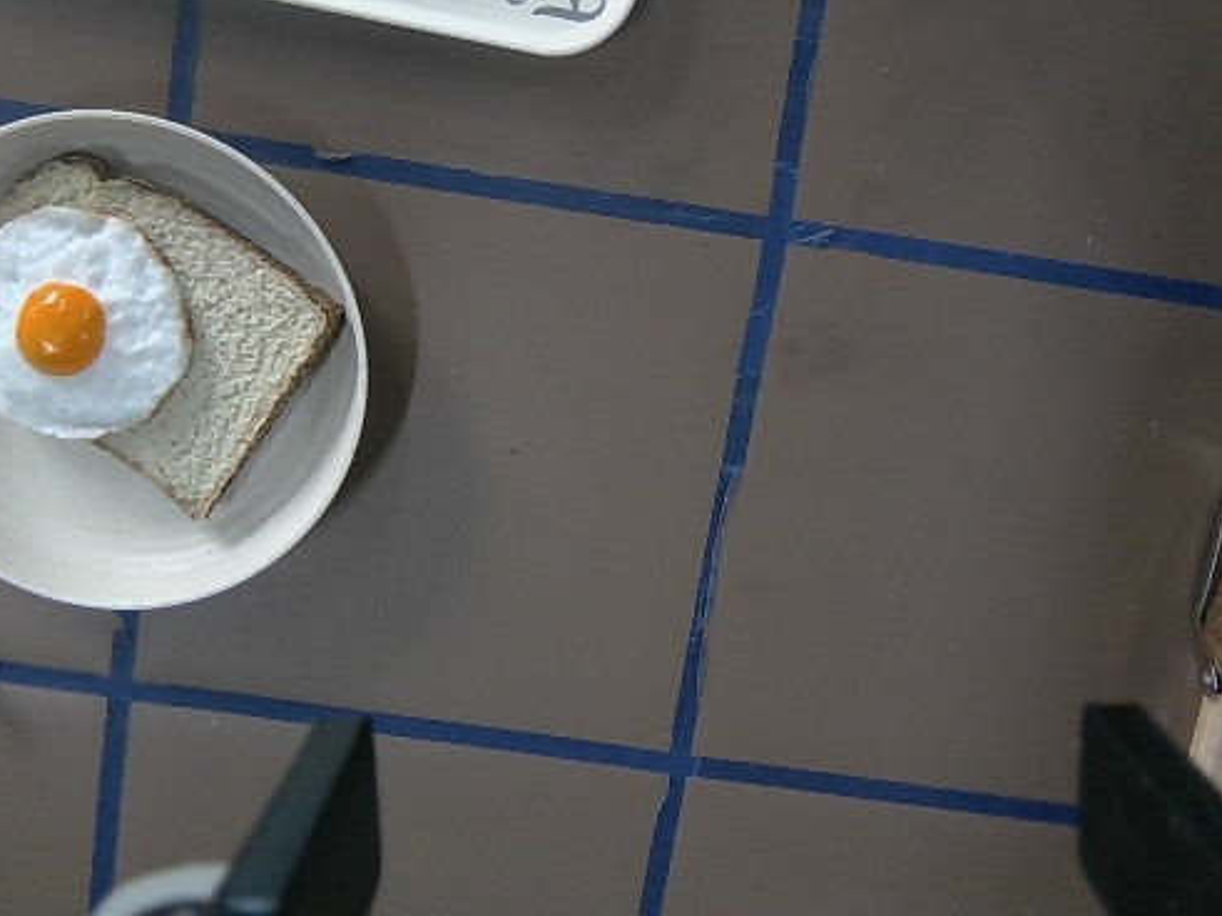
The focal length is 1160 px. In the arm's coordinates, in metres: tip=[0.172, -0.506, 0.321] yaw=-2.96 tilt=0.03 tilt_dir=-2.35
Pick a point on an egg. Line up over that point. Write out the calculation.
Egg: pixel (68, 337)
Spot straight below the gripper: (646, 385)
Error right in the picture ≈ -0.220 m
Error up in the picture ≈ 0.030 m
Picture right, in the arm's axes = (cos(yaw), sin(yaw)) = (cos(-2.96), sin(-2.96)) = (-0.984, -0.181)
Picture up, in the arm's axes = (-sin(yaw), cos(yaw)) = (0.181, -0.984)
Move = error right · picture right + error up · picture up = -0.220 · (-0.984, -0.181) + 0.030 · (0.181, -0.984) = (0.222, 0.010) m
Target = tip + move = (0.172, -0.506) + (0.222, 0.010) = (0.394, -0.496) m
Distance to move = √(0.222² + 0.010²) = 0.222 m
Lined up already (within 0.02 m)? 0.222 ≥ 0.02, so no
